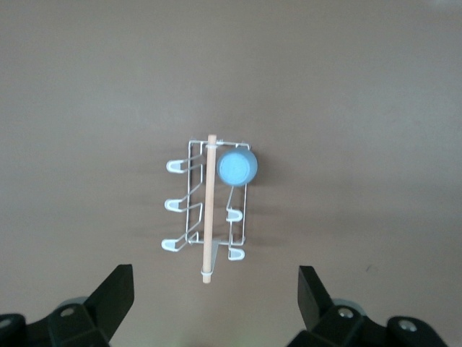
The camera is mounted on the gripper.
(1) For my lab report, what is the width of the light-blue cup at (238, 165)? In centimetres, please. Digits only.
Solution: 7.1
